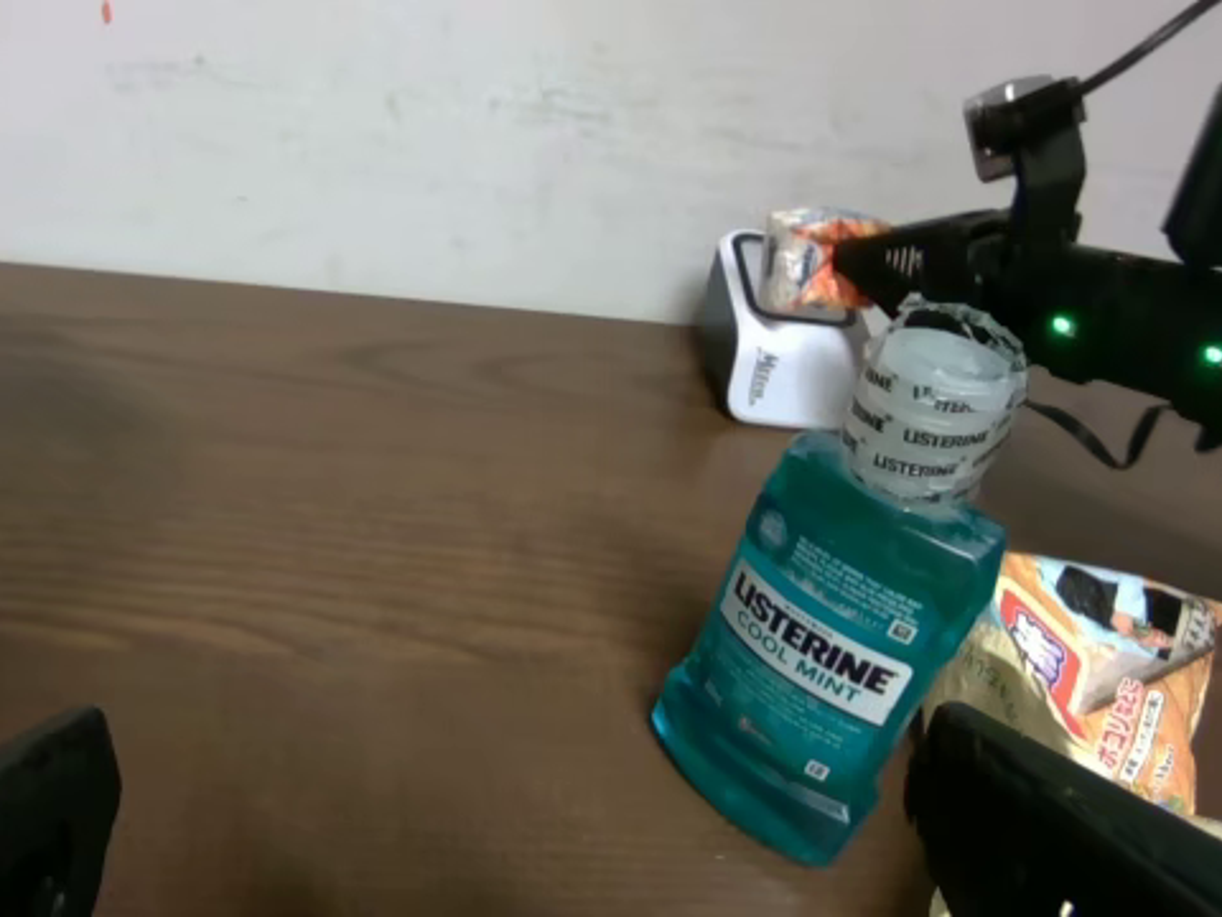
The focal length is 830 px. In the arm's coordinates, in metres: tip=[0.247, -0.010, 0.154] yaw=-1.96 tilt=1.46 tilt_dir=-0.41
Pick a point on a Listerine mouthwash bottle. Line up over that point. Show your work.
Listerine mouthwash bottle: at (854, 594)
Going straight down, the gripper lands: below the picture
Gap right in the picture ≈ 0.103 m
Gap up in the picture ≈ 0.106 m
Picture right, in the arm's axes = (cos(yaw), sin(yaw)) = (cos(-1.96), sin(-1.96)) = (-0.379, -0.925)
Picture up, in the arm's axes = (-sin(yaw), cos(yaw)) = (0.925, -0.379)
Move = gap right × picture right + gap up × picture up = 0.103 × (-0.379, -0.925) + 0.106 × (0.925, -0.379) = (0.059, -0.135) m
New position = tip + move = (0.247, -0.010) + (0.059, -0.135) = (0.306, -0.145) m
Length of the move = √(0.059² + (-0.135)²) = 0.147 m
Already lined up (within 0.02 m)? 0.147 ≥ 0.02, so no
